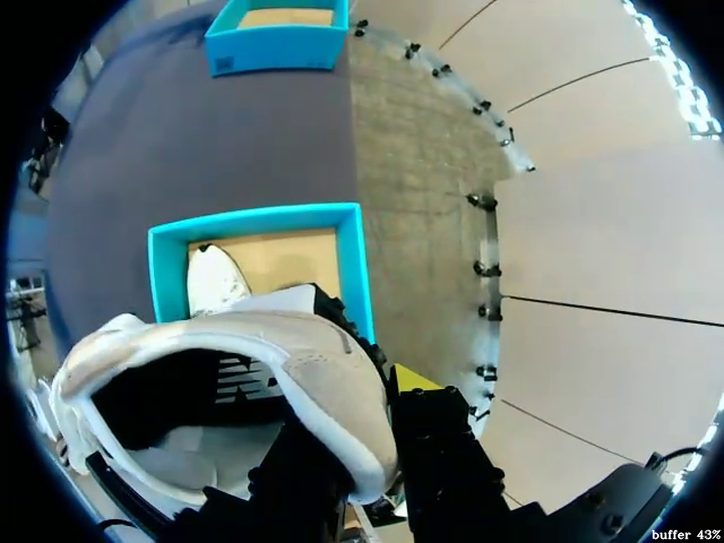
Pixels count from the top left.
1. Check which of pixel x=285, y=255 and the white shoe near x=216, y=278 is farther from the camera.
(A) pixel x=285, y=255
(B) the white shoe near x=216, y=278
A
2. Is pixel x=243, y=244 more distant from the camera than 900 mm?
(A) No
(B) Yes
A
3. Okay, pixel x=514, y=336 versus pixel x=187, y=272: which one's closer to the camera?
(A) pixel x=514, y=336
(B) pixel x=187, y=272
B
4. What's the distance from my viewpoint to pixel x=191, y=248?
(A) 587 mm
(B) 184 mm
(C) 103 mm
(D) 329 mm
D
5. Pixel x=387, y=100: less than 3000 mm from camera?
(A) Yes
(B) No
A
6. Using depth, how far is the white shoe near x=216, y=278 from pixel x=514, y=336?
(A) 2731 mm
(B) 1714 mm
B
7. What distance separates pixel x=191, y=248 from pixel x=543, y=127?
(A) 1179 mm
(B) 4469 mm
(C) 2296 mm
C
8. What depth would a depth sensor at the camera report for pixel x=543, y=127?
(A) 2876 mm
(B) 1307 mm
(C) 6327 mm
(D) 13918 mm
B
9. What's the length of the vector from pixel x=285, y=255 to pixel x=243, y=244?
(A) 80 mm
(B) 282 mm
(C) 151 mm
A
